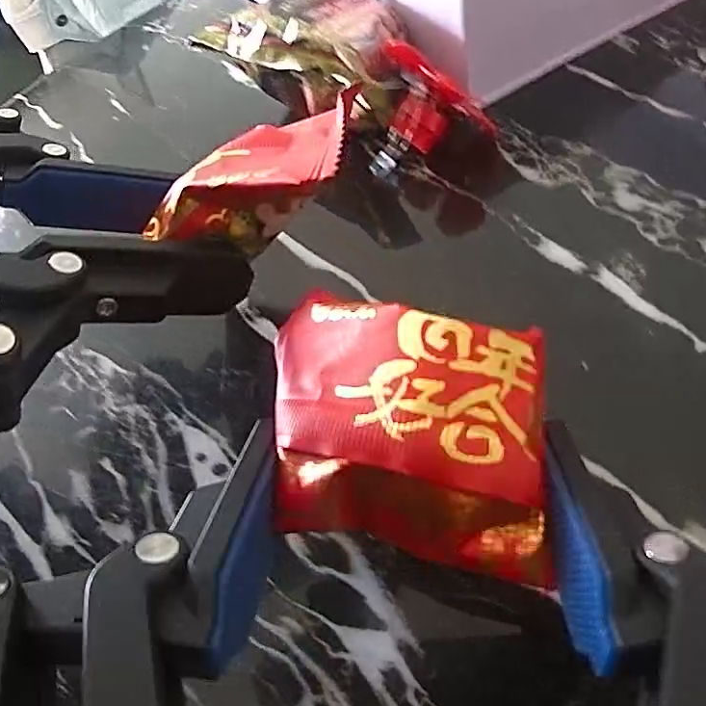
[request] Looking at the red snack packet seen at (x=405, y=414), how wide is it in centimeters? Reply in plain English.
[reply] It's about 4.9 cm across.
[request] Please tell me the depth of the red snack packet seen at (x=405, y=414) as seen from the camera. Answer in centimeters. Reply in plain English.
[reply] Estimated at 9.6 cm.
